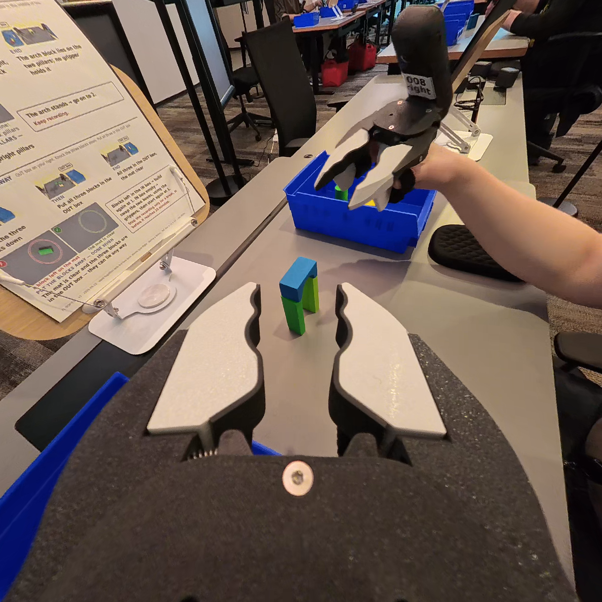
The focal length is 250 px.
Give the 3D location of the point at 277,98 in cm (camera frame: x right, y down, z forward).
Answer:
(-11.3, -97.9, 122.4)

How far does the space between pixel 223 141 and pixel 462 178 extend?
104.02 inches

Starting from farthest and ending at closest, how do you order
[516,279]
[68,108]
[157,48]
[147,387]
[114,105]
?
1. [157,48]
2. [516,279]
3. [114,105]
4. [68,108]
5. [147,387]

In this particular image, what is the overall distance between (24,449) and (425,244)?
0.767 metres

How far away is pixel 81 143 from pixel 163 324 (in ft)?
0.947

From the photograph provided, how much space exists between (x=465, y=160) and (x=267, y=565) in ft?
1.500

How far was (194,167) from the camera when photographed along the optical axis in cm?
264.5

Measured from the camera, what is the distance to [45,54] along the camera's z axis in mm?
296

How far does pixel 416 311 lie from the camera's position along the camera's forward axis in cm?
44.2

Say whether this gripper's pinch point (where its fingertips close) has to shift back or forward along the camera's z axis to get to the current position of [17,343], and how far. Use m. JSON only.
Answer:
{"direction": "forward", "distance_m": 1.279}

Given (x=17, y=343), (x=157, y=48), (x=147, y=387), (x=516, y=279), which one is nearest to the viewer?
(x=147, y=387)

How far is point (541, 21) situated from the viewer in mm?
1276

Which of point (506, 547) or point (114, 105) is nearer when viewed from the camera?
point (506, 547)

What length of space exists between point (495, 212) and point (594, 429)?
1.234ft

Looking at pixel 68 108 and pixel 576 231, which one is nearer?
pixel 68 108

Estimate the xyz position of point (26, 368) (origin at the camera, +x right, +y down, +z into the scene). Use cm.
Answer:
(-142.9, 35.0, 131.3)

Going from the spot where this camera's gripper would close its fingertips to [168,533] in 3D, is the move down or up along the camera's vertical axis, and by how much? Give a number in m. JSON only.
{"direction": "down", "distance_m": 0.046}

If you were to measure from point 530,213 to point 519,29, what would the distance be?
1.865 metres

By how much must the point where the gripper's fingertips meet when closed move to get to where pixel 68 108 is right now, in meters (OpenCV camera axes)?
(-0.286, -0.229, 0.167)

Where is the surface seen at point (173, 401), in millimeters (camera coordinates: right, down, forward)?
(-34, 27, 67)

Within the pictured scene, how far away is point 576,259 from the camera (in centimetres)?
36.5

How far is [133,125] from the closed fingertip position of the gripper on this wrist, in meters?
0.411

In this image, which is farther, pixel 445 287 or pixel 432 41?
pixel 445 287

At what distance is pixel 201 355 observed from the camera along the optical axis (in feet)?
0.268

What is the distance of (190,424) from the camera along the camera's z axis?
6.2cm

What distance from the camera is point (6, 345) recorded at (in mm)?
1427

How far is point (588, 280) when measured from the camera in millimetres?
363
